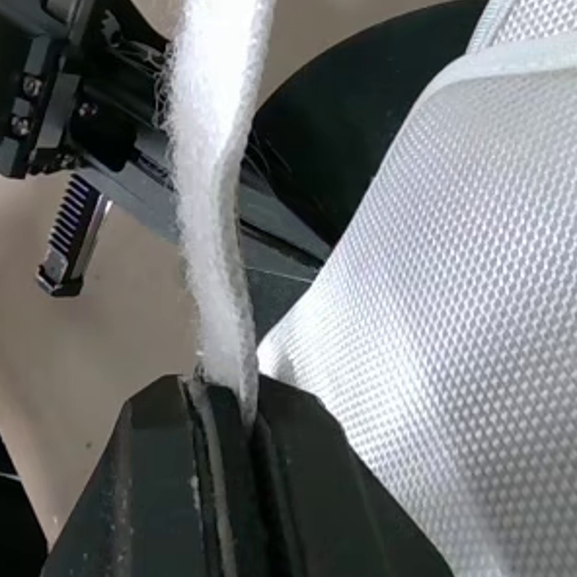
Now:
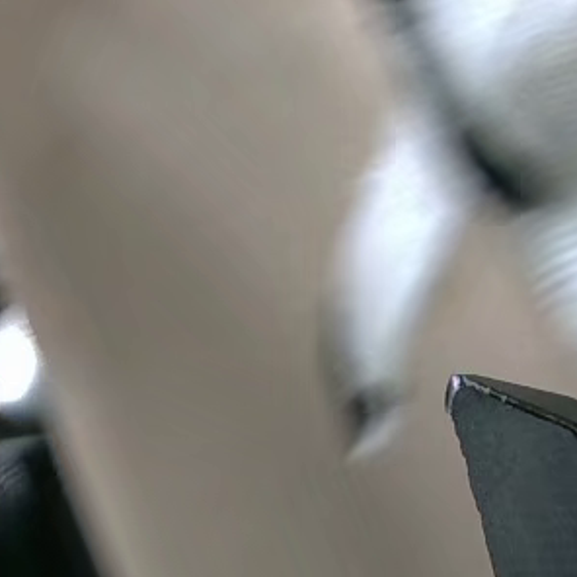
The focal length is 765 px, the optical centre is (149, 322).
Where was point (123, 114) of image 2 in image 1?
[118, 390]
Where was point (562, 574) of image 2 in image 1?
on the gripper
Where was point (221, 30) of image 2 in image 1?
[174, 316]
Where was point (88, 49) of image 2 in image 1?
[86, 331]
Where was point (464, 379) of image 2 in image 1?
on the gripper
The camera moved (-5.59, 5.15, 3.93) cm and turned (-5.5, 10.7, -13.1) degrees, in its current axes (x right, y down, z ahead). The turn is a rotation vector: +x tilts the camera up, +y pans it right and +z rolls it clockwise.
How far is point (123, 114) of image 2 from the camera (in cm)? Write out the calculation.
In image 1: (118, 390)
Lens distortion: small
With the camera's turn undone = (118, 390) rotated by (5.5, -10.7, 13.1) degrees = (-33, 292)
Disparity in y = 292 − 114 = 178 px
Pixels from centre = 292 − 322 = -30 px
Depth = (focal length × move down − pixels from centre × move ahead) ÷ disparity = (765 × 5.15 − (-30) × 3.93) ÷ 178 = (3939.75 − (-117.9)) ÷ 178 = 4057.65 ÷ 178 = 22.8 cm
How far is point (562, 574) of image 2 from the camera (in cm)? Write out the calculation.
In image 1: it moves with the camera, so can't triangulate
Depth by eye ≈ 7.6 cm
